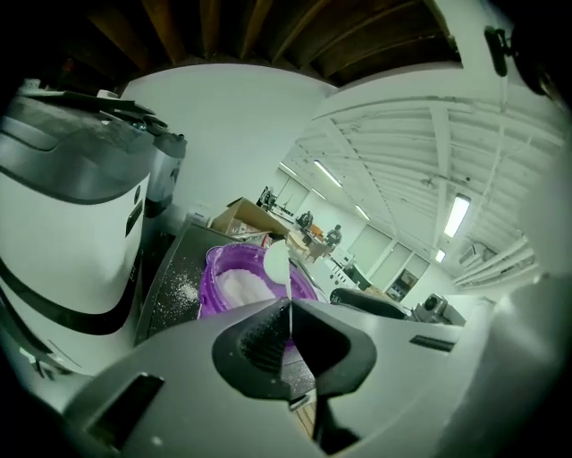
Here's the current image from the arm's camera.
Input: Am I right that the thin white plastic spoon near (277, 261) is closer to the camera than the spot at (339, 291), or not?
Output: yep
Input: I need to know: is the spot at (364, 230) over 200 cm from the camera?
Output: yep
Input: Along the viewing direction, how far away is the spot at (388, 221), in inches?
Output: 159.8 in
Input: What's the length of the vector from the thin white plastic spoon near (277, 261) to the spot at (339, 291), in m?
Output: 0.090 m
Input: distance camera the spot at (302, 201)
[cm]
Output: 547.8 cm
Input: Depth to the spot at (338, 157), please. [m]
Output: 2.856 m
